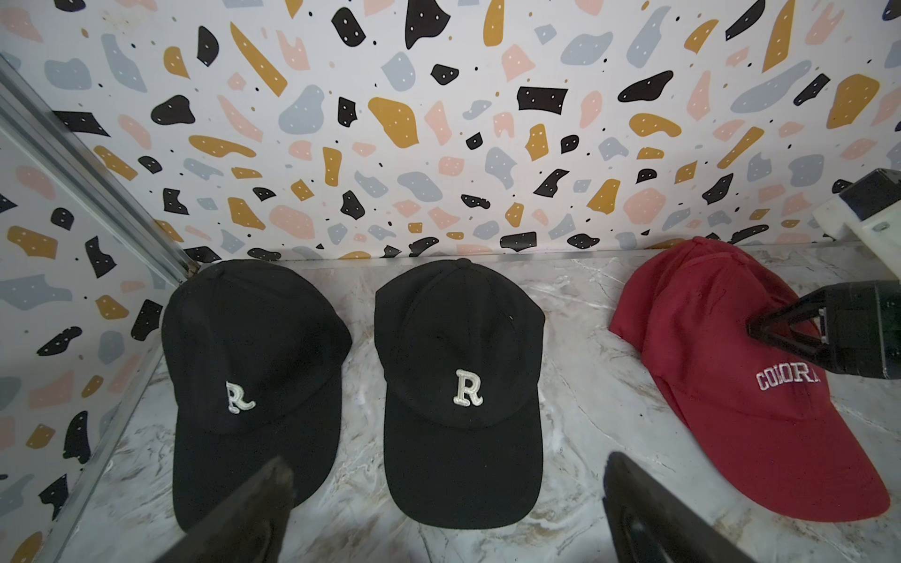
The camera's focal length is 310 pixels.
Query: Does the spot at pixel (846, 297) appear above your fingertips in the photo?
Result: Yes.
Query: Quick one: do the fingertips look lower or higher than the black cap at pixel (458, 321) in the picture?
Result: Lower.
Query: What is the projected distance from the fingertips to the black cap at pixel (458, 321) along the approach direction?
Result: 19.2 cm.
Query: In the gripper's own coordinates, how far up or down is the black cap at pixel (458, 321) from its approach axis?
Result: Down 7.0 cm.
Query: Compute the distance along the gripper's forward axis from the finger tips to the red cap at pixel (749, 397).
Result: 16.2 cm.
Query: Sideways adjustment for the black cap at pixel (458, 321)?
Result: Right 1.3 cm.
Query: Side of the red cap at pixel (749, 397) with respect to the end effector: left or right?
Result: Right.
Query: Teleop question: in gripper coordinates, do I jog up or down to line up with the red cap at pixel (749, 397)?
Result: Down.
